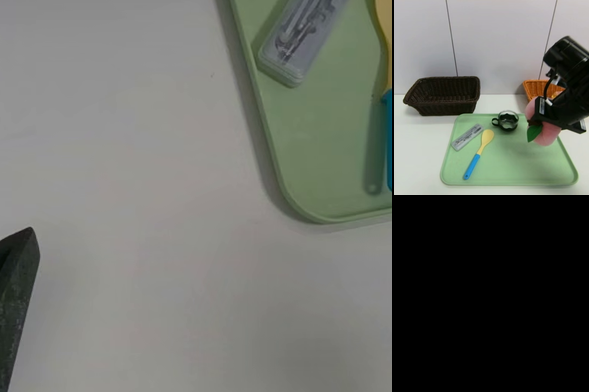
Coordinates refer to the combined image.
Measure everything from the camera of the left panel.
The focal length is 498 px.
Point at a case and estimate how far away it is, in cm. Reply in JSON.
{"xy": [303, 30], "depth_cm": 33.1}
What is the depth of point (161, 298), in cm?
29.6
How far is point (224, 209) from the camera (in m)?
0.312
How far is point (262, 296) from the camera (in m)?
0.306
